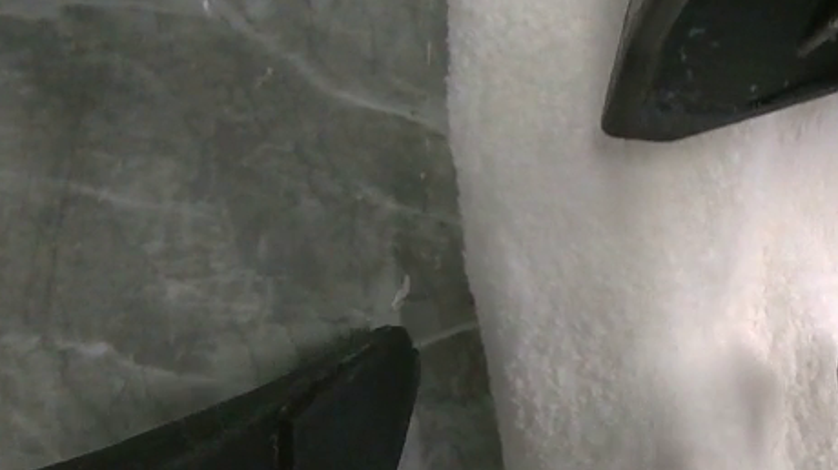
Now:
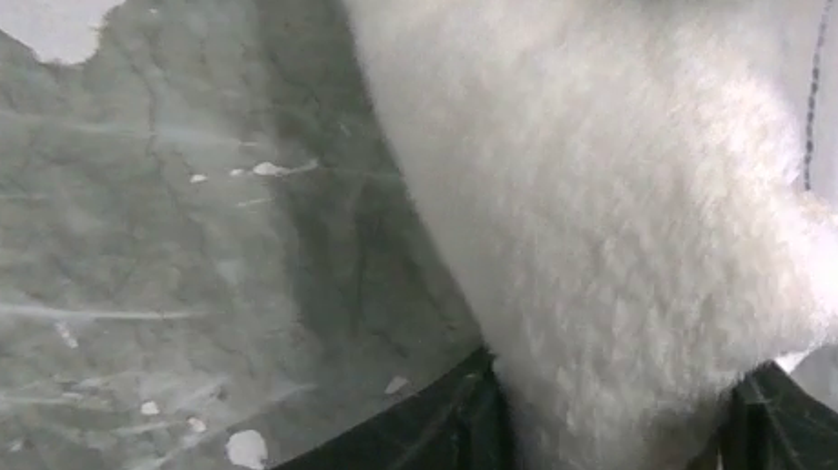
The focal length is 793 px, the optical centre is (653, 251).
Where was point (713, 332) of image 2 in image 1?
moved
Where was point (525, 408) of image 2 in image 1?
moved
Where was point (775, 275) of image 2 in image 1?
moved
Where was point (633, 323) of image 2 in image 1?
moved
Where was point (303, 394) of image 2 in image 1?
hidden
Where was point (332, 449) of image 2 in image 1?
on the gripper
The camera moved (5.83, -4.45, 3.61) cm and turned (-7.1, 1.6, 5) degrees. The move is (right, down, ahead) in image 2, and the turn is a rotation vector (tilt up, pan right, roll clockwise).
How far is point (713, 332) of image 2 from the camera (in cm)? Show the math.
Match in image 1: it moved, so can't triangulate
Depth ≈ 12.5 cm
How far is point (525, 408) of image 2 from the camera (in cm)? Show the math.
Match in image 1: it moved, so can't triangulate
Depth ≈ 12.8 cm
